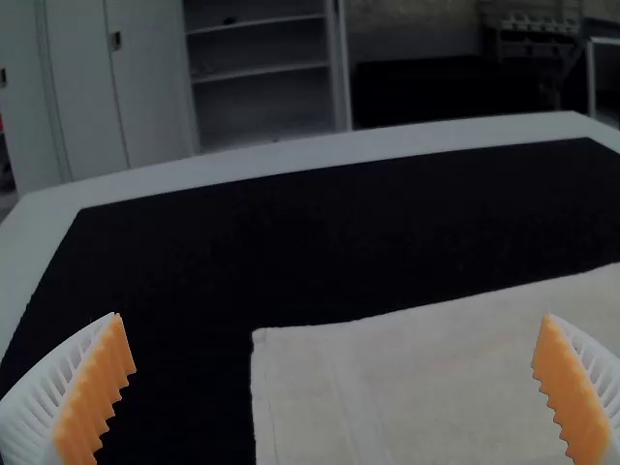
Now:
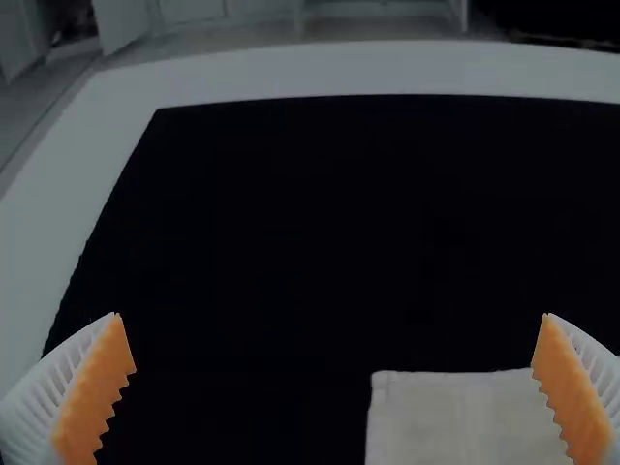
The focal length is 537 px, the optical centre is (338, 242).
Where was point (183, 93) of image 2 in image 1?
[100, 199]
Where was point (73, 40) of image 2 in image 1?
out of view
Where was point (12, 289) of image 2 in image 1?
out of view
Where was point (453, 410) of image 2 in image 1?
[320, 346]
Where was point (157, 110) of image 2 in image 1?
[80, 210]
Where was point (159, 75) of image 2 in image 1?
[78, 190]
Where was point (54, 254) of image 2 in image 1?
[6, 303]
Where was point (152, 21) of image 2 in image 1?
[63, 176]
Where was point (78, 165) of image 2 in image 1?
[20, 250]
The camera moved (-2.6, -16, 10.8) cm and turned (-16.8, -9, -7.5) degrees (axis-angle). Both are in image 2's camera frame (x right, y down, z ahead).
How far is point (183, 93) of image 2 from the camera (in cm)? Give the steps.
Same point in image 1: (100, 199)
Lens distortion: too large to triangulate
Estimated depth ≈ 78.2 cm
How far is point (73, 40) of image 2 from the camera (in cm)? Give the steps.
Same point in image 1: out of view, so can't triangulate
Estimated depth ≈ 349.9 cm
